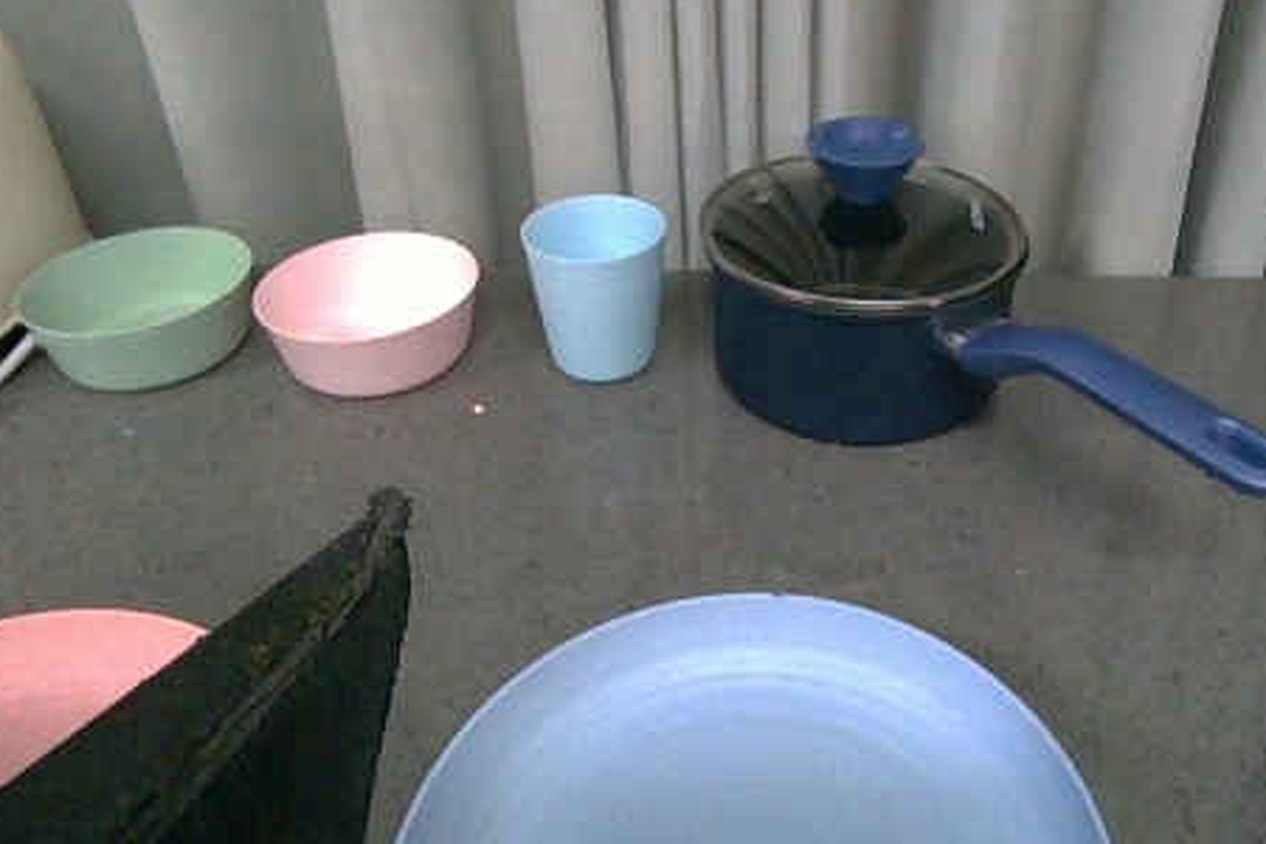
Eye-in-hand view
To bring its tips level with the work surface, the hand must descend 27.8 cm.
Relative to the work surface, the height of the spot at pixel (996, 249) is 9.1 cm.
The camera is 34.6 cm above the work surface.
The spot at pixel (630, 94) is 12.6 cm above the work surface.
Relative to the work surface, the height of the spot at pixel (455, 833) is 2.4 cm.
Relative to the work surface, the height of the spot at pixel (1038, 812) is 2.0 cm.
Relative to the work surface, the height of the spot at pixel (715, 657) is 2.0 cm.
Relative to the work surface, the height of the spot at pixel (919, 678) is 2.3 cm.
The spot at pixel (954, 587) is 0.0 cm above the work surface.
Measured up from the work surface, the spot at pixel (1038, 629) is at 0.0 cm.
